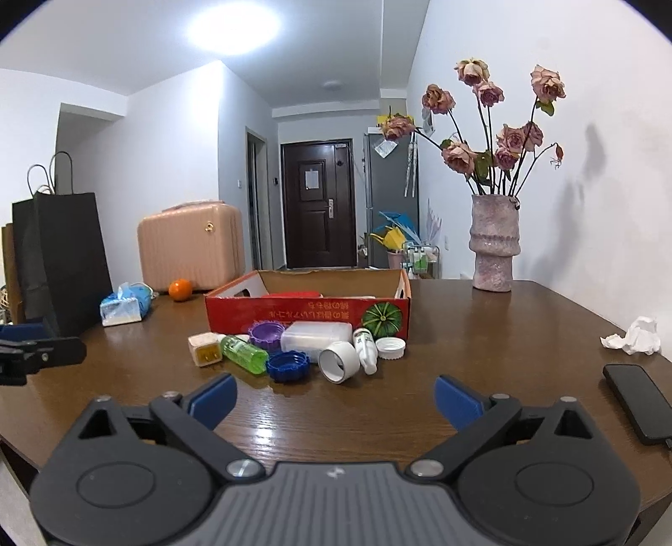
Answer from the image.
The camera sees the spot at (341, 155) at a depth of 4.608 metres.
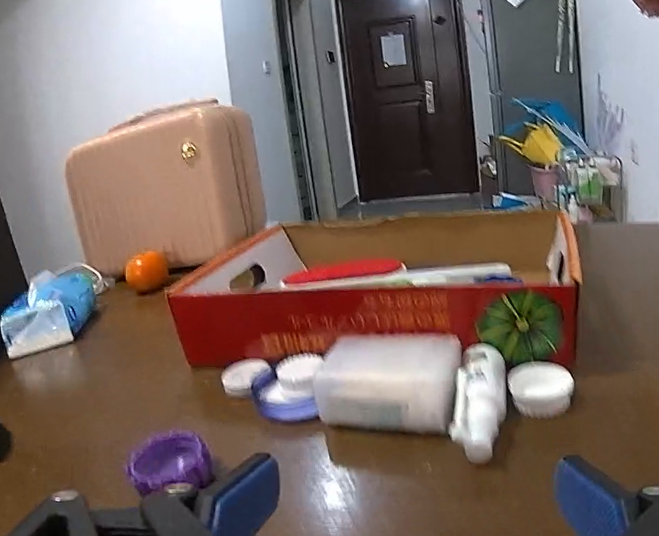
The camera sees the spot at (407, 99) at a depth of 4.714 metres.
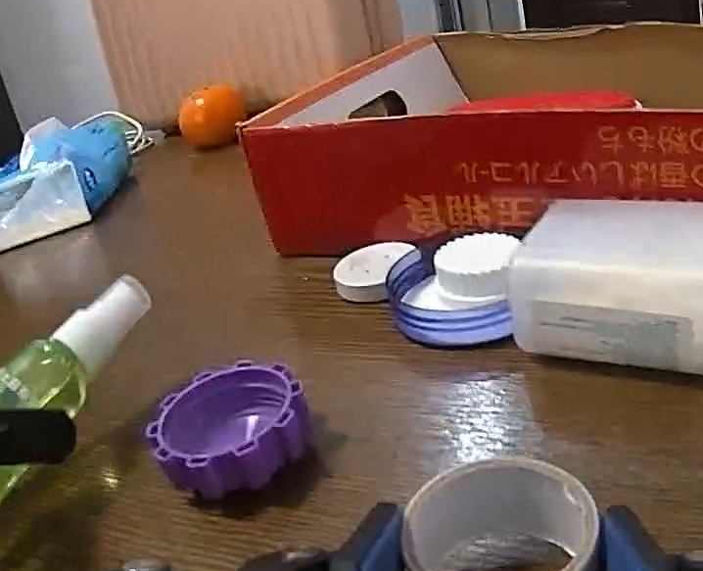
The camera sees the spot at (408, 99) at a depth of 0.473 metres.
